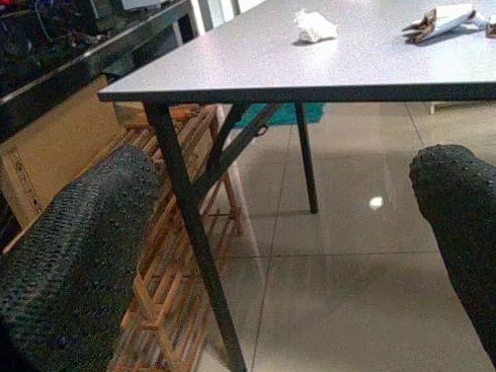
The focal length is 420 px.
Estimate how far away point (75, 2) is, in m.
1.132
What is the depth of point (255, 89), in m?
0.515
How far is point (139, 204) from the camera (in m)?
0.091
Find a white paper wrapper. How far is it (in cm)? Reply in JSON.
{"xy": [316, 28], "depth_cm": 64.4}
